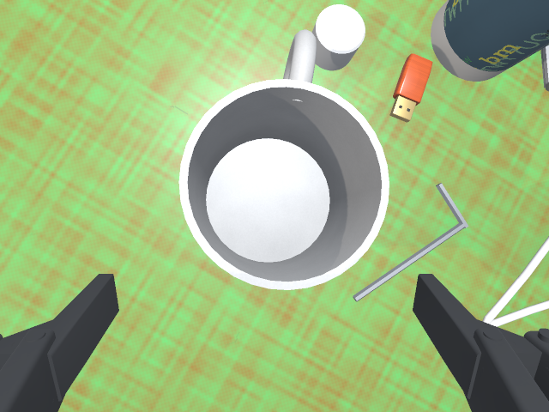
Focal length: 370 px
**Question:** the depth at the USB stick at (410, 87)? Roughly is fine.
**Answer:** Around 221 mm.

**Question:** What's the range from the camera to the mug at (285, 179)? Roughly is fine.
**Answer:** Around 214 mm.

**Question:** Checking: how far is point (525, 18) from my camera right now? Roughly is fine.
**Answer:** Around 172 mm.

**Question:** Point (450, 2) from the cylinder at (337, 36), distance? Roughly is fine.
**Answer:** Around 74 mm.

